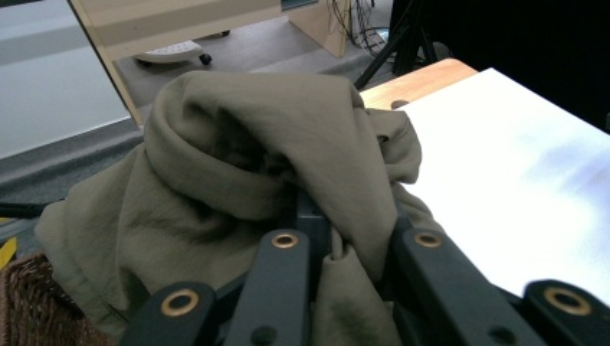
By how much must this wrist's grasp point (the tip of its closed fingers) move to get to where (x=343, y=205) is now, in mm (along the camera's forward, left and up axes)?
(-31, 0, -1)

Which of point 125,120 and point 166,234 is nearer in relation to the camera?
point 166,234

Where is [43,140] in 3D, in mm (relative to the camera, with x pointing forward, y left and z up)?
(1234, 1042, 130)

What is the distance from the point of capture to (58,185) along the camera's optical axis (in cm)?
119.8

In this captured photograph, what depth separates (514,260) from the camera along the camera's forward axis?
409 mm

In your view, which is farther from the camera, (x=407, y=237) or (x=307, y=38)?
(x=307, y=38)

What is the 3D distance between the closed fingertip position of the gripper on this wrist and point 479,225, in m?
0.41

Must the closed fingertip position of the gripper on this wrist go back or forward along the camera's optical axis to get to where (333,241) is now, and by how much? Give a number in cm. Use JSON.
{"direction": "back", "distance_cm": 3.2}

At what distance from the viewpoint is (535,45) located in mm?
1317

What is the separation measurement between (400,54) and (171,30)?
1118 mm

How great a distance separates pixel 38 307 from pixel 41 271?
0.03 metres

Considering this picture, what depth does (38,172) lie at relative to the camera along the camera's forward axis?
1.23 meters

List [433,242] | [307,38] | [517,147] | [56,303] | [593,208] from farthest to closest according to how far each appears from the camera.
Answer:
1. [307,38]
2. [517,147]
3. [593,208]
4. [56,303]
5. [433,242]

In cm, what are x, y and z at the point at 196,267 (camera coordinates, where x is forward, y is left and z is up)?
(10.9, 3.8, -3.3)

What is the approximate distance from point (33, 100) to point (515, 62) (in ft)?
6.52

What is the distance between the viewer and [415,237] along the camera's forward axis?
0.07 meters

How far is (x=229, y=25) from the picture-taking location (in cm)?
141.4

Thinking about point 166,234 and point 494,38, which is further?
point 494,38

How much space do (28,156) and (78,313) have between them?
1.30m

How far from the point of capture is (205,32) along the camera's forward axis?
53.93 inches

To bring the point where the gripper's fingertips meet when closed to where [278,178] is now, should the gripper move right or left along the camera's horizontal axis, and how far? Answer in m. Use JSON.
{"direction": "left", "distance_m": 0.018}

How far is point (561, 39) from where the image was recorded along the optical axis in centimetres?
122.9

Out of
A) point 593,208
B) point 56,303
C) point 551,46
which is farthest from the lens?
point 551,46

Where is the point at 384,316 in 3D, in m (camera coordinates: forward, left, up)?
(0.075, -0.019, -0.034)

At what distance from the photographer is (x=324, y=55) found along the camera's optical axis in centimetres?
187.2

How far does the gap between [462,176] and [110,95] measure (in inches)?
52.80

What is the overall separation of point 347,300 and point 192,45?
189.3 cm
